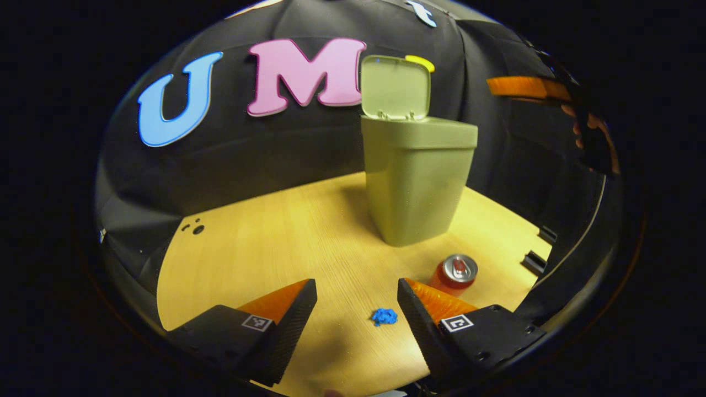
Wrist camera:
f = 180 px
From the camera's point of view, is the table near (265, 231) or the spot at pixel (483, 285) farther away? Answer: The table near (265, 231).
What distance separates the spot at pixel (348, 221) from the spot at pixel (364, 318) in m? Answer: 0.286 m.
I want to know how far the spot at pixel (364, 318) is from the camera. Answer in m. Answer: 0.232 m.
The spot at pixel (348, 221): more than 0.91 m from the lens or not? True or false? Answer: False.
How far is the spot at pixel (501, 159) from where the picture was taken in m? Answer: 0.617 m.
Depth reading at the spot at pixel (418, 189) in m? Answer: 0.297 m.
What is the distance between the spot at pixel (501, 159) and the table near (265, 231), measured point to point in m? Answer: 1.030 m.
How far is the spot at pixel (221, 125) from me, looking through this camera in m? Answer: 0.329 m.
